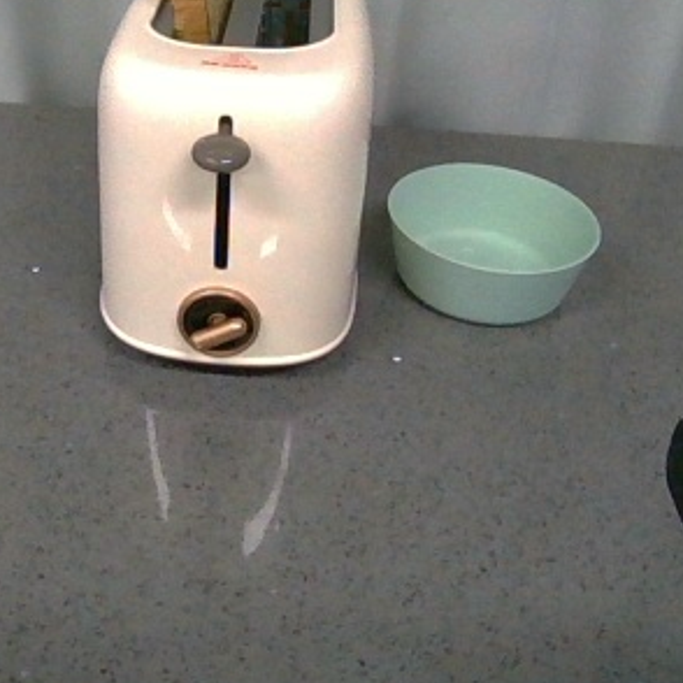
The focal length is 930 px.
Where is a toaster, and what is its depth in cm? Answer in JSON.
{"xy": [233, 193], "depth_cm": 40.8}
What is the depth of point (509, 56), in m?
0.707
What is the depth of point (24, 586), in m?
0.367
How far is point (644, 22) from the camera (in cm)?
67.9
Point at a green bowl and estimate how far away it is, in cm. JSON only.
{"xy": [493, 242], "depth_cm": 58.7}
